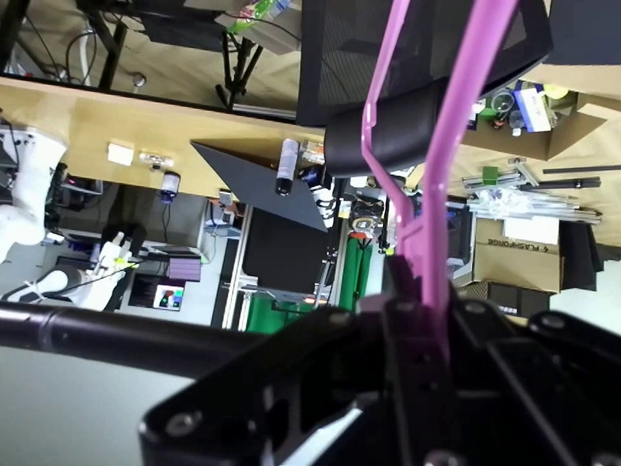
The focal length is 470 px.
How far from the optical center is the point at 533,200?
3403mm

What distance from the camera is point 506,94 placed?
1961mm

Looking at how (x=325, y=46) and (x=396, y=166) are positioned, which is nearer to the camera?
(x=396, y=166)

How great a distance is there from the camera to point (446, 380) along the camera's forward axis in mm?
91

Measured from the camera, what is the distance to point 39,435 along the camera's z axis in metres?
3.74

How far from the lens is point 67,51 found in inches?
94.14

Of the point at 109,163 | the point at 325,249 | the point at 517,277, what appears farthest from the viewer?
the point at 517,277

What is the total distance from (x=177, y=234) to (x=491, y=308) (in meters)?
4.07

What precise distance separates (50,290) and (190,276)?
7.884 ft

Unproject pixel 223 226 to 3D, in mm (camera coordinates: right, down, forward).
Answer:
(-678, -53, 3743)

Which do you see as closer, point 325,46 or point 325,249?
point 325,46

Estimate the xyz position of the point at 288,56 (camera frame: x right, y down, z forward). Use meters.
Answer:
(-0.104, -0.860, 2.325)

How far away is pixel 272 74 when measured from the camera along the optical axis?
2.48m

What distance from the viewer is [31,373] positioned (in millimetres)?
3841

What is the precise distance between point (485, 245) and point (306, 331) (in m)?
3.86

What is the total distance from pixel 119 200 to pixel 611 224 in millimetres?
3844

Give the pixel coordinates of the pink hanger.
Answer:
(437,178)

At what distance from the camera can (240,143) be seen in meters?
1.59
